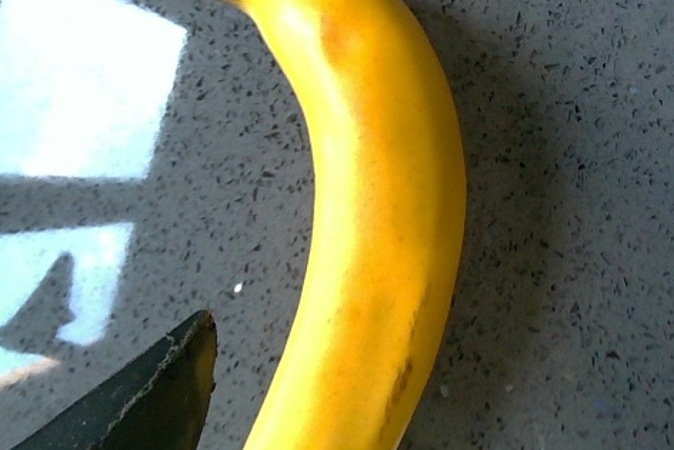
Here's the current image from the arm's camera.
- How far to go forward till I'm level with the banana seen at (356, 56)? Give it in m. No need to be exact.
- 0.05 meters
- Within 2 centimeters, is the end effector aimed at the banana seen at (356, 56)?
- no
